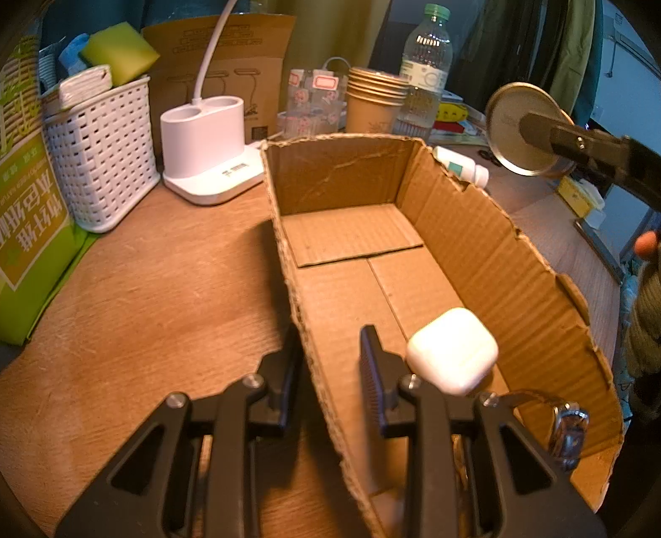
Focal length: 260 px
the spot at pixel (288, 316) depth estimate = 14.5 cm.
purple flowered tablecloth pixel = Purple flowered tablecloth not visible.
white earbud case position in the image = (453, 350)
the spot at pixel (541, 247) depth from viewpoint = 24.8 cm.
